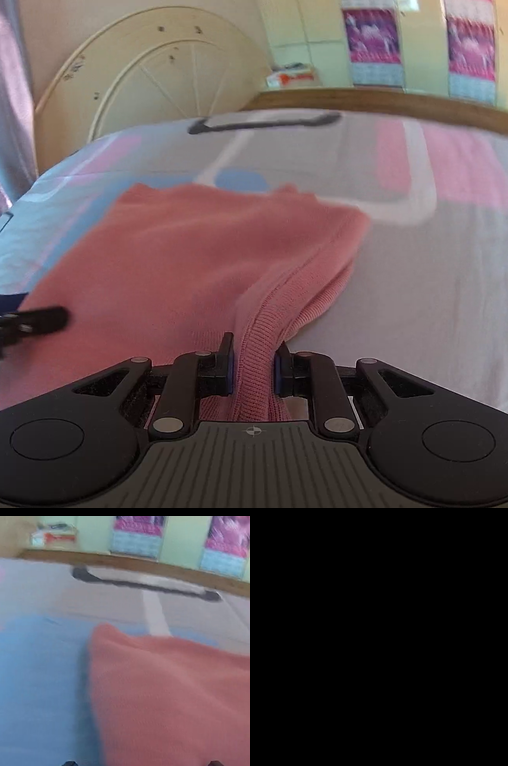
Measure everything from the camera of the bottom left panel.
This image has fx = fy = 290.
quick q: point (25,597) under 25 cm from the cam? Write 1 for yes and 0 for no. 0
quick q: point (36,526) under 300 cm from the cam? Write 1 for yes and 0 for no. 1
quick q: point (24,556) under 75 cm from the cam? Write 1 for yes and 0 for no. 0
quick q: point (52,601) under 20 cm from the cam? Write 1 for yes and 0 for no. 0
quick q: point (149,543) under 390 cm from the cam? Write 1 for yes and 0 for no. 1
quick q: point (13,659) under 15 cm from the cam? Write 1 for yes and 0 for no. 0
